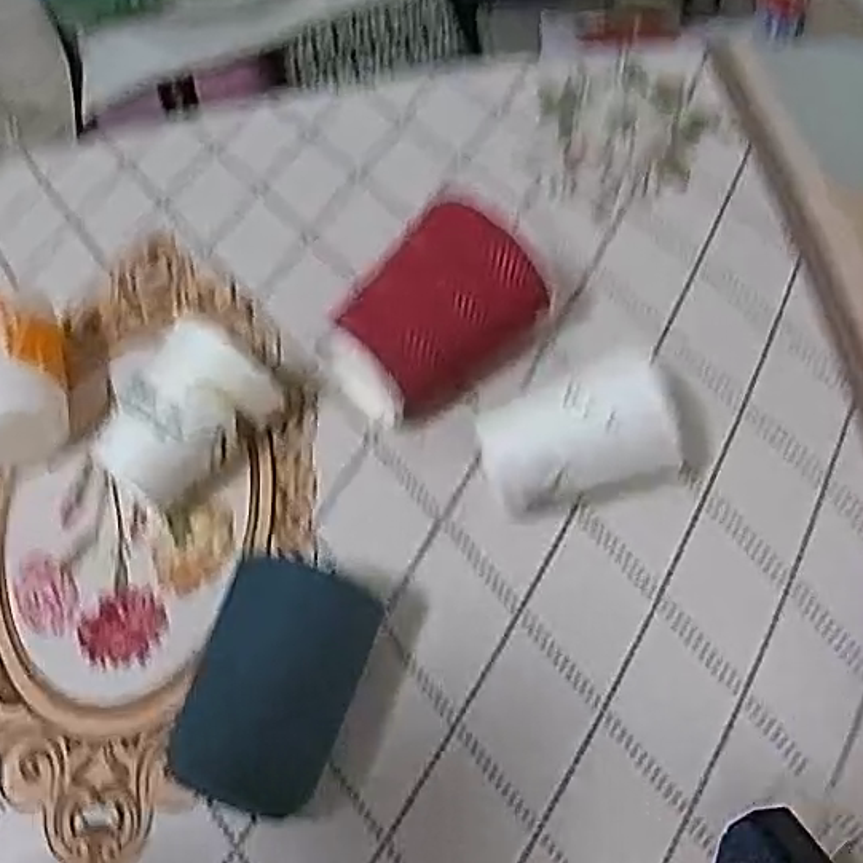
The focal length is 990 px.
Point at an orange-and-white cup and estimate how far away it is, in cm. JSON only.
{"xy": [2, 378], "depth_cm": 52.4}
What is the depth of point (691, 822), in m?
0.401
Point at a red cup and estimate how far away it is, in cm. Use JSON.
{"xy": [441, 307], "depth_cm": 48.8}
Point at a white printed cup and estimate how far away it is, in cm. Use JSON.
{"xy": [184, 405], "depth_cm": 49.4}
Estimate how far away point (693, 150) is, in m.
0.592
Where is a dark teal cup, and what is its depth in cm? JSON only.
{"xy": [281, 709], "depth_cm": 41.3}
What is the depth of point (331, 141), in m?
0.657
